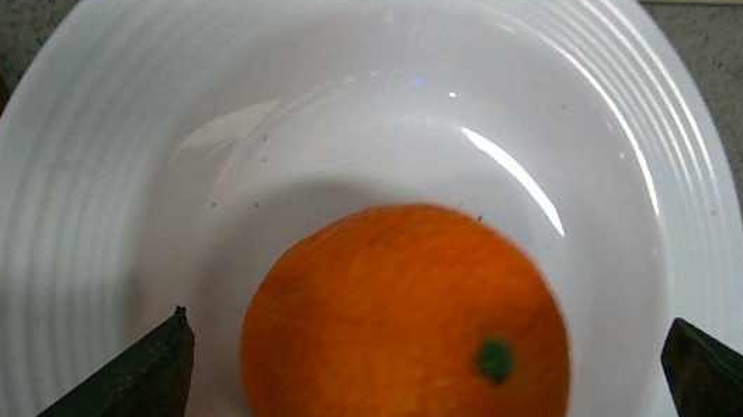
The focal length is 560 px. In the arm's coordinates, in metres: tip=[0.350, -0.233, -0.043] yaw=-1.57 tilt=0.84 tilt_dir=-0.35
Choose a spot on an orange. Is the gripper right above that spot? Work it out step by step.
Orange: at (406, 361)
Where the gripper would land: (427, 337)
Gap right in the image: about -0.007 m
Gap up in the image: about -0.004 m
Image right, in the arm's axes = (cos(yaw), sin(yaw)) = (cos(-1.57), sin(-1.57)) = (0.001, -1.000)
Image up, in the arm's axes = (-sin(yaw), cos(yaw)) = (1.000, 0.001)
Move = gap right * image right + gap up * image up = -0.007 * (0.001, -1.000) + (-0.004) * (1.000, 0.001) = (-0.004, 0.007) m
Goal = tip + move = (0.350, -0.233) + (-0.004, 0.007) = (0.346, -0.226) m
Distance to move = sqrt((-0.004)^2 + 0.007^2) = 0.008 m
Lined up (within 0.02 m)? 0.008 < 0.02, so yes
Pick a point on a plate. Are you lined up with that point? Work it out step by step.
Plate: at (309, 58)
Where the gripper would land: (427, 337)
Gap right in the image: about -0.015 m
Gap up in the image: about 0.075 m
Image right, in the arm's axes = (cos(yaw), sin(yaw)) = (cos(-1.57), sin(-1.57)) = (0.001, -1.000)
Image up, in the arm's axes = (-sin(yaw), cos(yaw)) = (1.000, 0.001)
Move = gap right * image right + gap up * image up = -0.015 * (0.001, -1.000) + 0.075 * (1.000, 0.001) = (0.075, 0.015) m
Goal = tip + move = (0.350, -0.233) + (0.075, 0.015) = (0.425, -0.218) m
Distance to move = sqrt(0.075^2 + 0.015^2) = 0.076 m
Lined up (within 0.02 m)? 0.076 >= 0.02, so no
